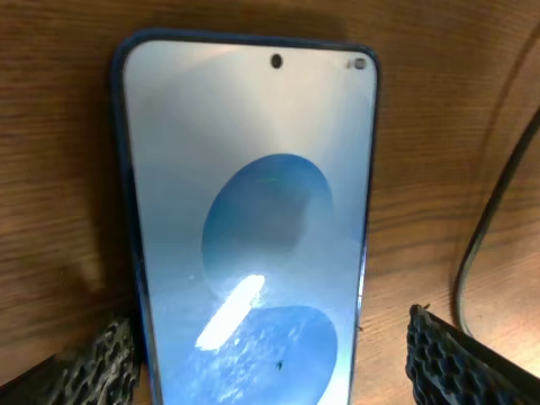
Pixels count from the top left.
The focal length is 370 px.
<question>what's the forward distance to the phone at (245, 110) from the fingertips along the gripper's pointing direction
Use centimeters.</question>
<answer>2 cm</answer>
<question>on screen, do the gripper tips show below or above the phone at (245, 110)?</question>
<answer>below</answer>
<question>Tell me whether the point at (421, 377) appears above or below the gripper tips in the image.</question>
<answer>below</answer>
